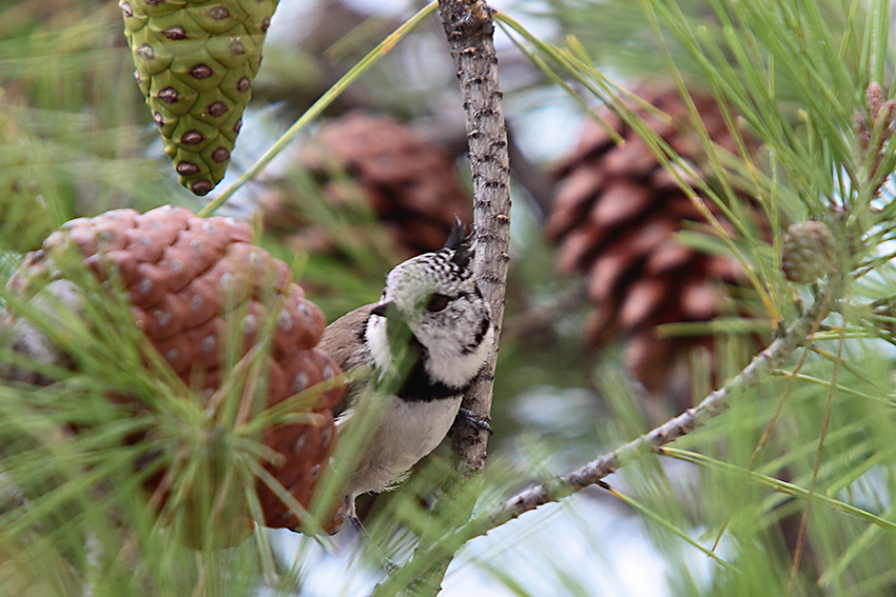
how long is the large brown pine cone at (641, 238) It's 10.0 cm long.
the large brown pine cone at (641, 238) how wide 6.5 cm wide.
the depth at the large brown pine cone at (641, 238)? I'd say 46.9 cm.
